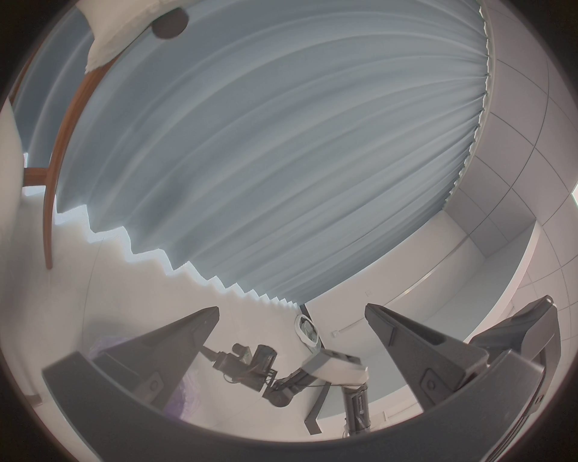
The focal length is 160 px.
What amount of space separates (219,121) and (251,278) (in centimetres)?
98.1

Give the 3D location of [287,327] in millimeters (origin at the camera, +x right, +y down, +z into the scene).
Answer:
(-18, 1019, 1508)

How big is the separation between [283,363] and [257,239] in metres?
1.053

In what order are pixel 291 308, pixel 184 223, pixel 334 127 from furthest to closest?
pixel 291 308, pixel 184 223, pixel 334 127

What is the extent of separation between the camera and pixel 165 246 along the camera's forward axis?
645 mm

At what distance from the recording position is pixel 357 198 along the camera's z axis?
848mm

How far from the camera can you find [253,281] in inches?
44.86

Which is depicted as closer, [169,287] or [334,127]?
[334,127]

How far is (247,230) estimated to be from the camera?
778 mm

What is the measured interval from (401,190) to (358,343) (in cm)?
189.9

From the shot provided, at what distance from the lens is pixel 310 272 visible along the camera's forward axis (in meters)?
1.324

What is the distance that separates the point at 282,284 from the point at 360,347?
1467mm

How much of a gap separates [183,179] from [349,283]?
220.3cm

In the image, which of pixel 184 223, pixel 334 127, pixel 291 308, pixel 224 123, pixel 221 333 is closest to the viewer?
pixel 224 123

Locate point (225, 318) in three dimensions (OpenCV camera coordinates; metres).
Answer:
(-0.392, 0.532, 0.838)

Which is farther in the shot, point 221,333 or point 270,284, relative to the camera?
point 270,284

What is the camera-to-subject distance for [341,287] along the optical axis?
2078 mm

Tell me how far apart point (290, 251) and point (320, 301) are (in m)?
1.481

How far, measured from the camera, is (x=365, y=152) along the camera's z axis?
0.585 m

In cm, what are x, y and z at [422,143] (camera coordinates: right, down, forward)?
(78.9, -52.1, 67.3)

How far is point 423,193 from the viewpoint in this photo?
3.729 feet

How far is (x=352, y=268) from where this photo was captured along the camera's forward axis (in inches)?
68.74
